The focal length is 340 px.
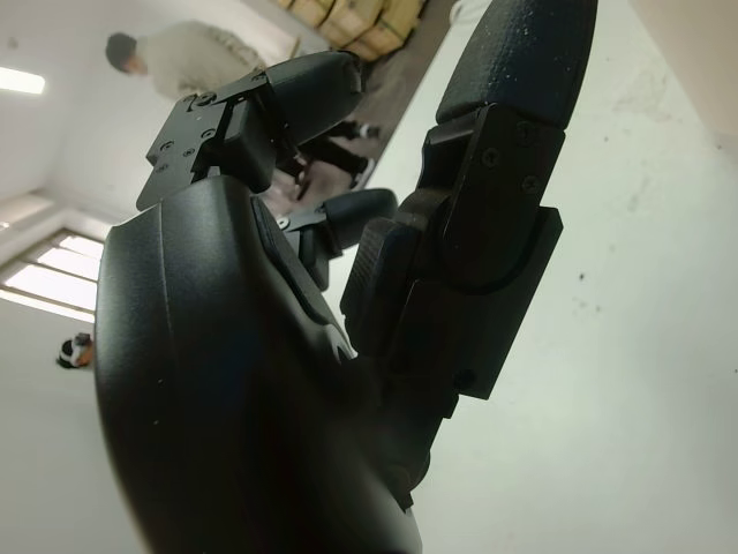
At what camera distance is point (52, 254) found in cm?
331.2

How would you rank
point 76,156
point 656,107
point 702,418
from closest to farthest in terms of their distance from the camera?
1. point 702,418
2. point 656,107
3. point 76,156

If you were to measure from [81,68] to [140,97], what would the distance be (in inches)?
19.79

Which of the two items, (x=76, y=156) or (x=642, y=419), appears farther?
(x=76, y=156)

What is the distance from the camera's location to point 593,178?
0.788 feet

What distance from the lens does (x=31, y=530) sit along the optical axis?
4.518 feet

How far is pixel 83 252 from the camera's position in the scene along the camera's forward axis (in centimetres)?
366.3

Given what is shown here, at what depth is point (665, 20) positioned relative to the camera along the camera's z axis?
139 millimetres

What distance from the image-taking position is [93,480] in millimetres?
1747

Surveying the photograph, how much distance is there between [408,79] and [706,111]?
2635mm

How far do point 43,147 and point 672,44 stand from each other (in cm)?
456.3

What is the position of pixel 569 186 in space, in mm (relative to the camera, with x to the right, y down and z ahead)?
(155, -61, 255)

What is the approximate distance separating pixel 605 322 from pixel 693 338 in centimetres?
4.2

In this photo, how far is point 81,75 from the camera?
3071mm

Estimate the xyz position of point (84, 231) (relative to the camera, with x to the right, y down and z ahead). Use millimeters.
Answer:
(-3121, -414, 3855)

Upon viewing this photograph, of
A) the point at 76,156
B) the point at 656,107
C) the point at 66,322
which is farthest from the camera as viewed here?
the point at 76,156

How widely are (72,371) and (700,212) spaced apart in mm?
3043

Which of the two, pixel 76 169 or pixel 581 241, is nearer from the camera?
pixel 581 241

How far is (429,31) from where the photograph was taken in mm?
2440

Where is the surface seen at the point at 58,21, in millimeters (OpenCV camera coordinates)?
(-2416, -1971, 2633)

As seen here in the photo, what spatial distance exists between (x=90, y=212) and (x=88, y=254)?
0.52 metres

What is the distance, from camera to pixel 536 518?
198mm

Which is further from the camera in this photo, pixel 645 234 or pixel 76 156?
pixel 76 156
